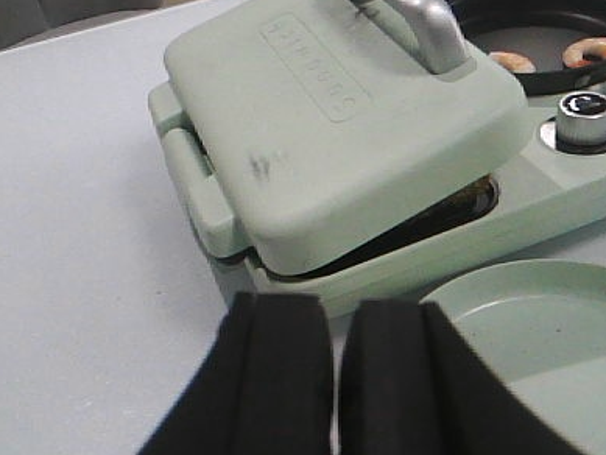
Quick check: how far is the point at [460, 151] from the point at [103, 317]? Measure in centimeters. No need to be exact. Leave out the unit.
=> 25
Quick one: depth of the point at [382, 405]? Measure in centimeters. No need to be exact. Leave out the unit.
=> 9
I want to know how far the point at [103, 317] is from the camera. Measure in centimeters. No need to be exact. Leave out the unit.
=> 49
depth from camera for the point at [558, 108]
Measure in centimeters. No need to be exact. Leave out the unit.
=> 45
From this vantage point, how far off is the point at [318, 145]? Measure in centimeters. No need to be exact. Leave out the unit.
=> 41
What depth does the camera see the point at [366, 14] at? Measure in centimeters. No need to be exact. Leave out the unit.
=> 48
